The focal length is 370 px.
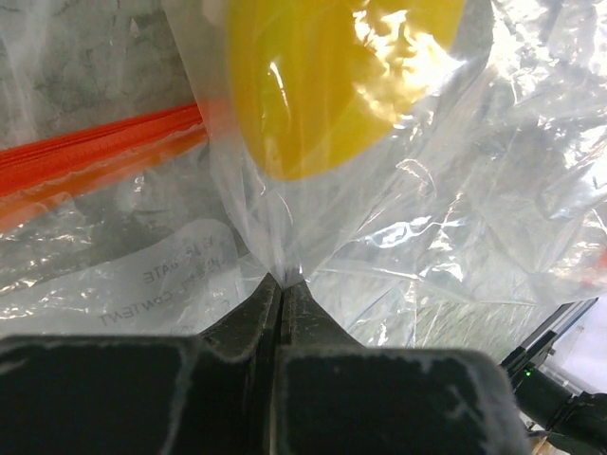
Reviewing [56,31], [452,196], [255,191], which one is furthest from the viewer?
[452,196]

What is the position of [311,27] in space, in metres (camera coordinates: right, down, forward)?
(0.003, -0.067, 0.122)

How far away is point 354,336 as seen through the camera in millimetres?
234

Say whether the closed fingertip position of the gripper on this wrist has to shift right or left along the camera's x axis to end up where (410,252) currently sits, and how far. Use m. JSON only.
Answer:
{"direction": "right", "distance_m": 0.065}

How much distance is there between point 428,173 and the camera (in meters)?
0.208

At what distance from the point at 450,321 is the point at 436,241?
0.107 metres

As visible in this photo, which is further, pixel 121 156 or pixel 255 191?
pixel 255 191

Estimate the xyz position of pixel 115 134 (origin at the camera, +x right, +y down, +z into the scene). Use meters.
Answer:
(-0.054, -0.027, 0.105)

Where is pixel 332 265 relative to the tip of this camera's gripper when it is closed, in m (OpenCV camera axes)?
(0.014, 0.000, 0.045)

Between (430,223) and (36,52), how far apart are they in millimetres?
205

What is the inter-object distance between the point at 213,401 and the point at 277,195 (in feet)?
0.339

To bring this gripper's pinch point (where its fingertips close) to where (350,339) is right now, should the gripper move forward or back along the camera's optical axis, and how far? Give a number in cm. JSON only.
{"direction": "back", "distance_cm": 6.9}

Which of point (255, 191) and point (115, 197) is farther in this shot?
point (255, 191)

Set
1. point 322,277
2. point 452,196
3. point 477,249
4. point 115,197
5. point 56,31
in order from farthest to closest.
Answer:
point 477,249 → point 452,196 → point 322,277 → point 115,197 → point 56,31

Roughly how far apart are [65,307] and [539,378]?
58.6 centimetres

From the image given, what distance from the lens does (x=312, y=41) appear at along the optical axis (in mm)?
124

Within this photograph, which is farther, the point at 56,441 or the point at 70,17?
the point at 70,17

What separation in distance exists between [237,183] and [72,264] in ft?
0.194

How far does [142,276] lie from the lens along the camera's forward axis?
0.129 m

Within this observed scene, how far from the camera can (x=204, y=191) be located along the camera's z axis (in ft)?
0.426

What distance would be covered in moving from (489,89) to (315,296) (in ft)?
0.501

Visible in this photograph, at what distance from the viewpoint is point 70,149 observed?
0.100 m

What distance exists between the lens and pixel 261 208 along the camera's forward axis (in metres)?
0.144

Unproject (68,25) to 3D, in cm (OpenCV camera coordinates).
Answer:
(-5.7, -5.0, 9.0)

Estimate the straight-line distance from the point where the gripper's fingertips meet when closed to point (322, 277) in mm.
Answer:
46

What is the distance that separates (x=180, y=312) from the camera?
144 mm

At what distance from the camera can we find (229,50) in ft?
0.376
